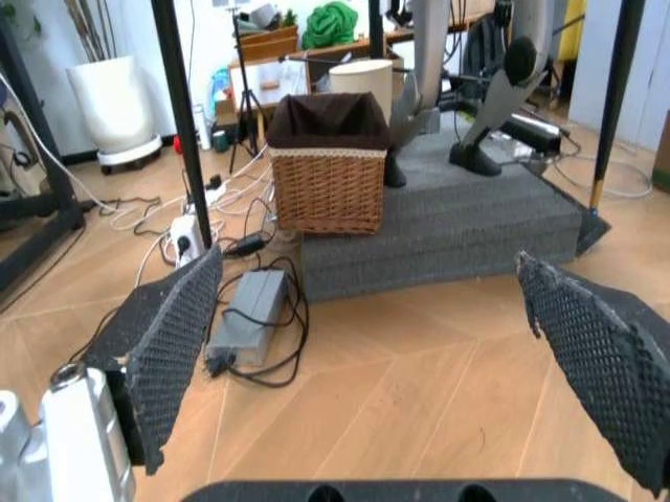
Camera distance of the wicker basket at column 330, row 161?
roughly 86.6 cm
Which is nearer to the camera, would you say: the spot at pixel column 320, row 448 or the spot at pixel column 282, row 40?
the spot at pixel column 320, row 448
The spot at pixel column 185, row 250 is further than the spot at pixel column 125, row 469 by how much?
roughly 98.5 cm
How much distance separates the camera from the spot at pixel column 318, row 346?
roughly 82.9 cm
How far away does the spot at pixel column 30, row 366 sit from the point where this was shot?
roughly 90.8 cm
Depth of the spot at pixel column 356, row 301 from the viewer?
roughly 93.4 cm
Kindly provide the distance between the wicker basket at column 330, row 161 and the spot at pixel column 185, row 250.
roughly 51.7 cm
